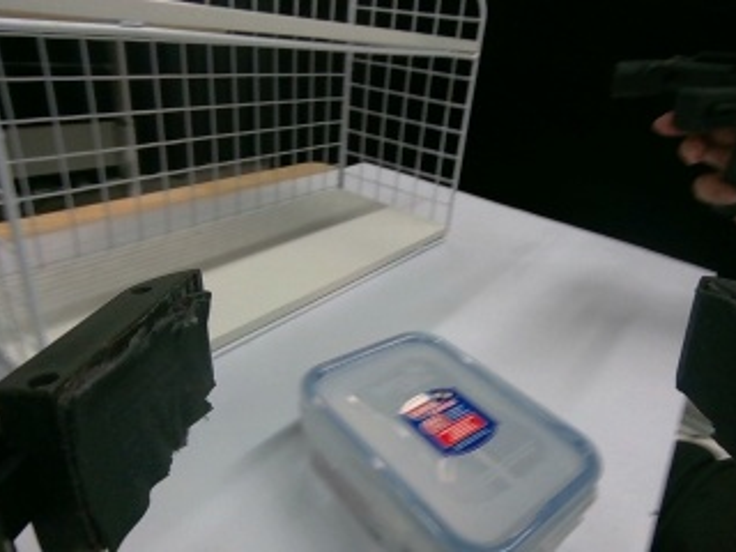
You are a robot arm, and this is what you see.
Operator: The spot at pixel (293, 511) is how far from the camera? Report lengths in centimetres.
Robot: 23.3 cm
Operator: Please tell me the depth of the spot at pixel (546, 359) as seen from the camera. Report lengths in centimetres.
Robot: 36.0 cm
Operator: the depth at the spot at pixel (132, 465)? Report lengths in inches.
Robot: 2.8 in
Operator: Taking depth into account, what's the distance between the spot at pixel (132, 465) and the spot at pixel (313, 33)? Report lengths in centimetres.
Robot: 31.3 cm
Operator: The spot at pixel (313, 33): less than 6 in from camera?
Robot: No
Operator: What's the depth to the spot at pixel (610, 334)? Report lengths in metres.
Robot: 0.399 m
